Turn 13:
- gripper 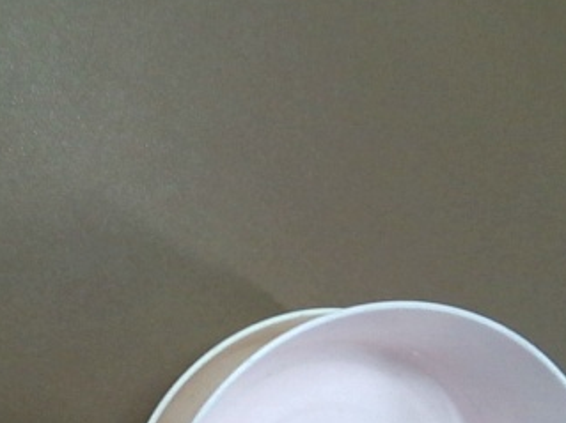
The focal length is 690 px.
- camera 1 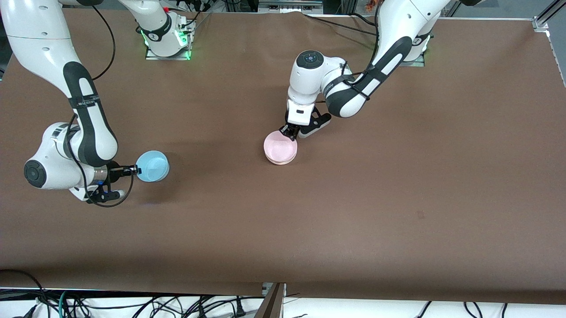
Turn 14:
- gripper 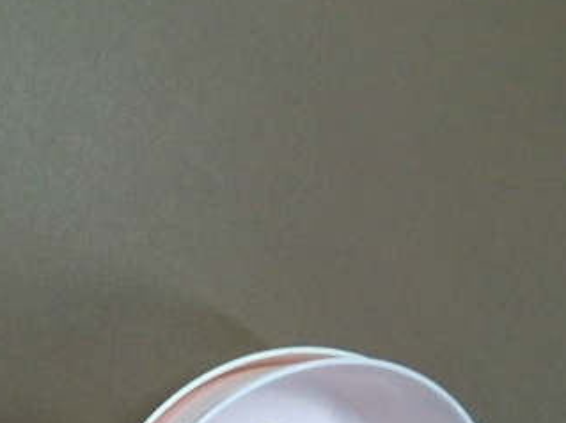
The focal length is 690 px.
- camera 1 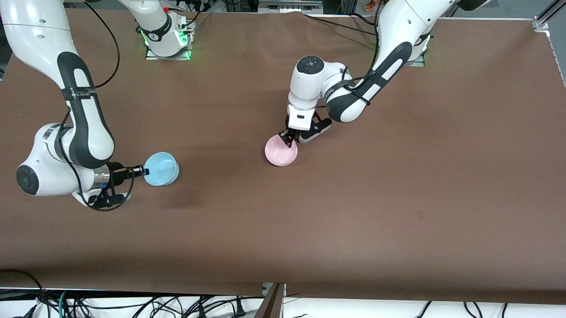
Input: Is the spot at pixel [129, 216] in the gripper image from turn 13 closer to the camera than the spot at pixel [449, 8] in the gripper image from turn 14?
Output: Yes.
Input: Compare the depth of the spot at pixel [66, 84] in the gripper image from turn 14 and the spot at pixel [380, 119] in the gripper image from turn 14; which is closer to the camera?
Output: The spot at pixel [66, 84] in the gripper image from turn 14.
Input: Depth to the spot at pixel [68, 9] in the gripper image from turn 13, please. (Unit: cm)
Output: 21.9 cm.
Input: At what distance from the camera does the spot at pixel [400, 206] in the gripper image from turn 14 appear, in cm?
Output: 24.7 cm.
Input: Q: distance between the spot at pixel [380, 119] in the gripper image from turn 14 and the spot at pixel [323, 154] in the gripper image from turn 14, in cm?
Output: 2.5 cm.
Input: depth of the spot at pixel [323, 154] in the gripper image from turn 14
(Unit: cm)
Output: 24.0 cm.
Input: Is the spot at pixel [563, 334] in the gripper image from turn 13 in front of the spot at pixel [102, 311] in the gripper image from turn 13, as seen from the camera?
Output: No.
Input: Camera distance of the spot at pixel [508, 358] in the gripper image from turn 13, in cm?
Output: 17.0 cm.
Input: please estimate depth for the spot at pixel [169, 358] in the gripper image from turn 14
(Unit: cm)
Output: 21.6 cm.
